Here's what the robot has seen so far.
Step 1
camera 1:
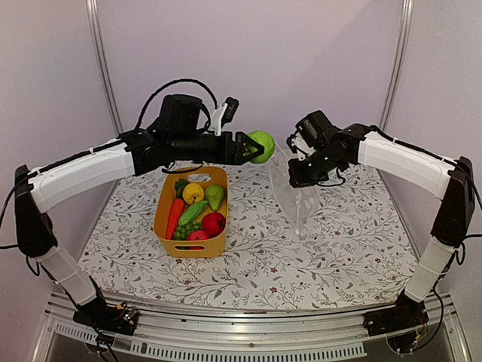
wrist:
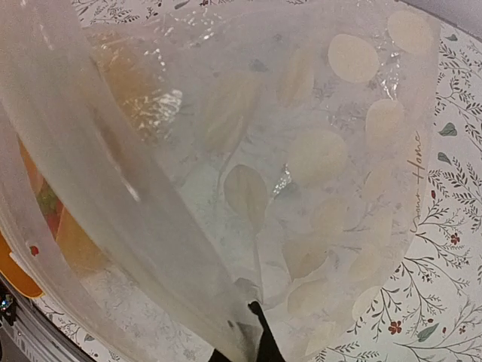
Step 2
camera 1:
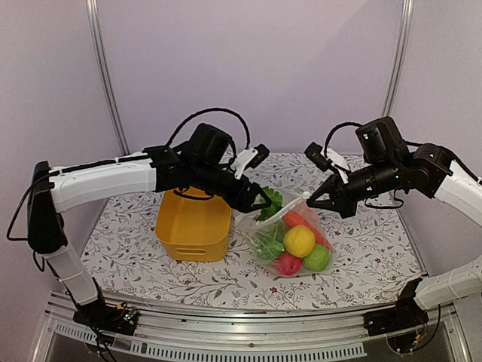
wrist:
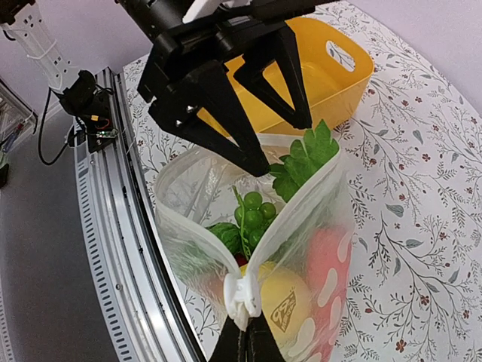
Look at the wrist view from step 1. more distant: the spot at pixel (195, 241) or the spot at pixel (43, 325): the spot at pixel (43, 325)
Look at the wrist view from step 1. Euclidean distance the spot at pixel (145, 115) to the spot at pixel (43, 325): 42.0 centimeters
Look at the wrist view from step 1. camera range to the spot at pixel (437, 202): 23.9 centimeters
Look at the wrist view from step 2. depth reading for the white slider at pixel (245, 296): 7.6 centimeters
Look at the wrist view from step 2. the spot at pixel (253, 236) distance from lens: 25.0 centimeters
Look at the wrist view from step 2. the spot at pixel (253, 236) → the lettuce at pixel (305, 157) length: 9.8 centimeters
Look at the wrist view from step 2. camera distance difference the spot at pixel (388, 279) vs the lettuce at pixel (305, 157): 11.4 centimeters
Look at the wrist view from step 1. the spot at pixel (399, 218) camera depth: 24.7 centimeters
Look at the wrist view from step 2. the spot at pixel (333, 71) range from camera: 45.0 centimeters
